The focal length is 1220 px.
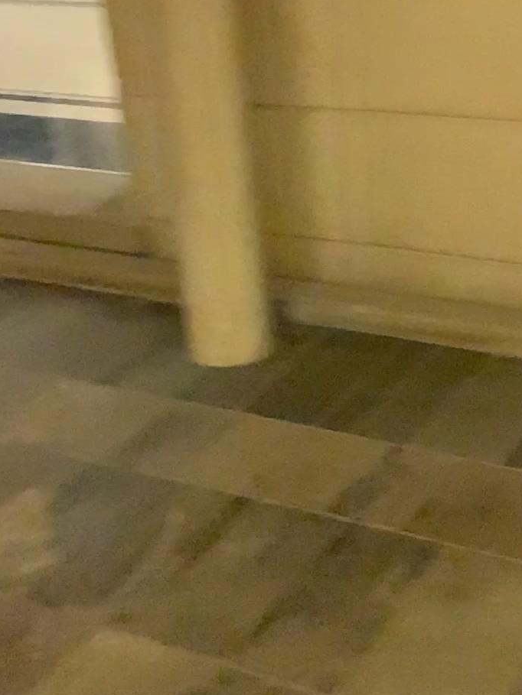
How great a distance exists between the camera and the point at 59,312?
3.56 metres

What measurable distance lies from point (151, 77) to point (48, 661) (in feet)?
6.61

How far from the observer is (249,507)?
2.54 metres

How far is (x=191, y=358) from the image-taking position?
315cm

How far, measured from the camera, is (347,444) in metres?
2.72

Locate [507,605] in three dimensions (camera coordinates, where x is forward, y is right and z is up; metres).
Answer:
(2.15, 0.43, -0.45)

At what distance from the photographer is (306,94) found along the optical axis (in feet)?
11.1

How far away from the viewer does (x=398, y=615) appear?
7.11ft

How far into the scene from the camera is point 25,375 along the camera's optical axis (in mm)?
3198

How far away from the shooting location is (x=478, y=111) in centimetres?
312

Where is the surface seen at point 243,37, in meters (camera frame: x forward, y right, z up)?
(3.38, -0.05, 0.87)

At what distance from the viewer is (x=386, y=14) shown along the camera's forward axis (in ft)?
10.3

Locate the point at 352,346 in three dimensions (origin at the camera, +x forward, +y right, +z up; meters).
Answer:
(3.17, 0.24, 0.00)
